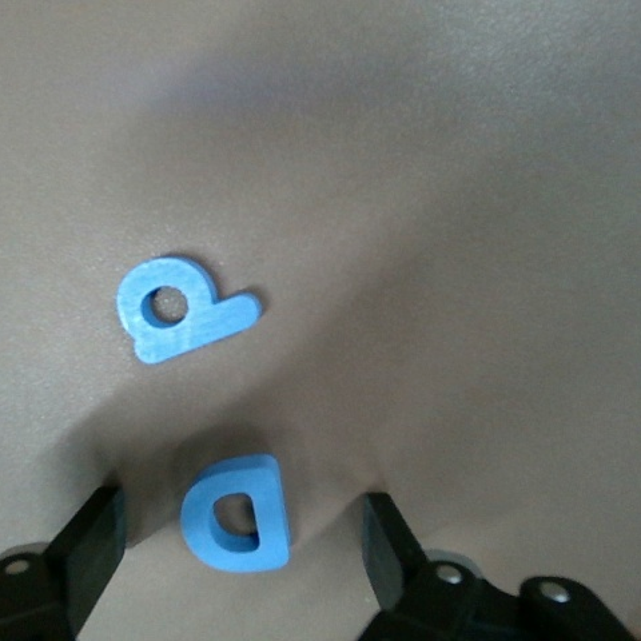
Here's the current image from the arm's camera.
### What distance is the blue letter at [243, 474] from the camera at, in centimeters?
13.8

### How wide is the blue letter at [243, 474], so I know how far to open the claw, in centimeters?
2.9

